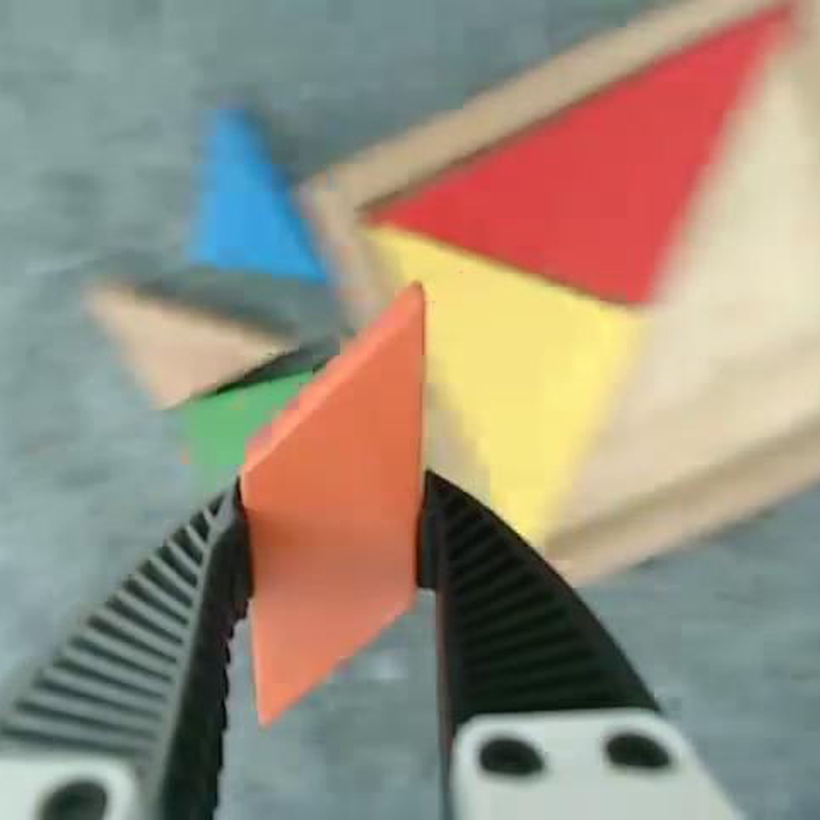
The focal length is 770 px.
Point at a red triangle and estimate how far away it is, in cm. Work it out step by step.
Position in the image: (609, 180)
Opposite edges: (576, 108), (657, 266)
Size in the image = sqrt((657 - 576)^2 + (266 - 108)^2) = 178 px
Physical size ≈ 3.8 cm
Depth = focal length * physical size / size in the image = 770 * 3.8 / 178 = 16.4 cm
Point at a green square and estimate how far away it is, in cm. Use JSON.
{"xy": [228, 429], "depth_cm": 18.2}
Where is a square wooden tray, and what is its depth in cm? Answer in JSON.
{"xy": [732, 489], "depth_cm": 18.6}
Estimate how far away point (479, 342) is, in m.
0.175
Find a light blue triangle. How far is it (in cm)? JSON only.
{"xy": [245, 209], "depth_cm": 17.0}
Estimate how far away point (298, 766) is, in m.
0.220
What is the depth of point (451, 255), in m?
0.170
